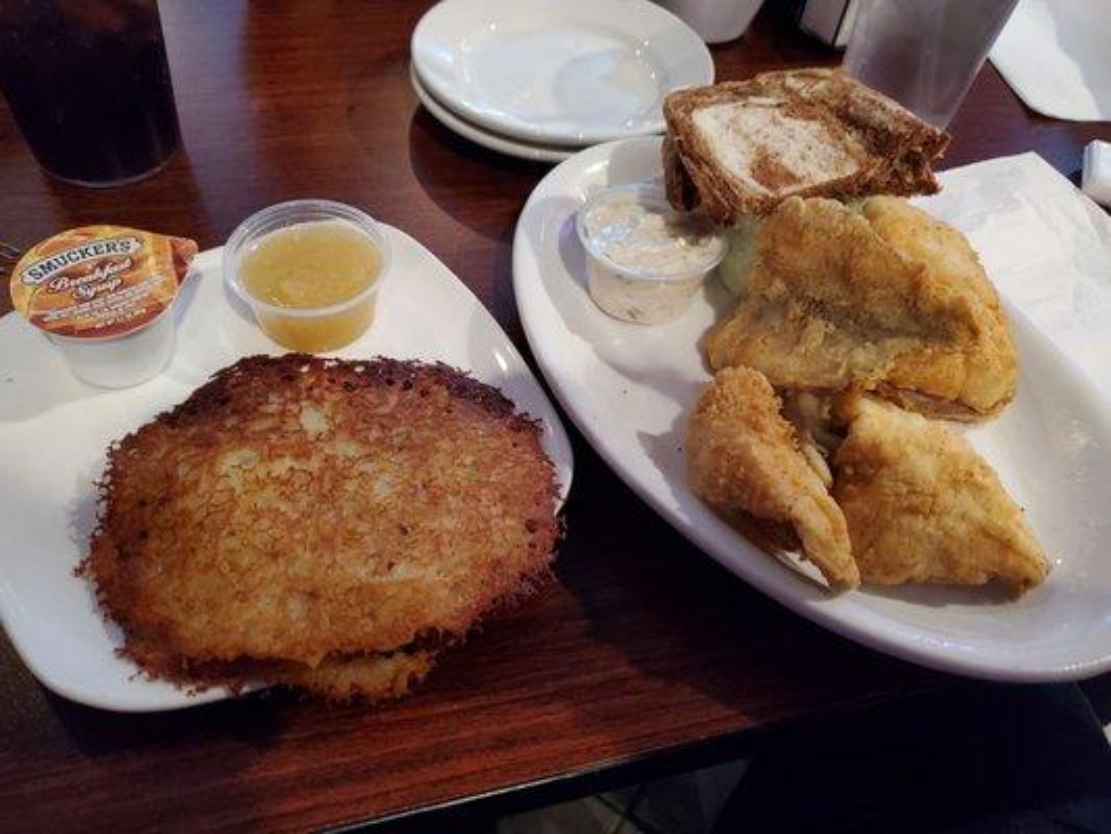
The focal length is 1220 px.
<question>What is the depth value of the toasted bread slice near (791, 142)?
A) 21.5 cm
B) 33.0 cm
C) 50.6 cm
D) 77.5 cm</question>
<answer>C</answer>
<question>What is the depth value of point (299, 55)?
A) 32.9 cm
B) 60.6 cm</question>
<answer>B</answer>
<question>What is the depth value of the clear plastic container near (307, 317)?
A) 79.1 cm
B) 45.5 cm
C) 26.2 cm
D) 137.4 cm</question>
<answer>B</answer>
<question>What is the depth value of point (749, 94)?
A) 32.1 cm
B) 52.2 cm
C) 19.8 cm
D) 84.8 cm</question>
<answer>B</answer>
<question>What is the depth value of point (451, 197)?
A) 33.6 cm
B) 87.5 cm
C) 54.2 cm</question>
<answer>C</answer>
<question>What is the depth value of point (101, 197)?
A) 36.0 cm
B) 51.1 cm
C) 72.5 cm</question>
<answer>B</answer>
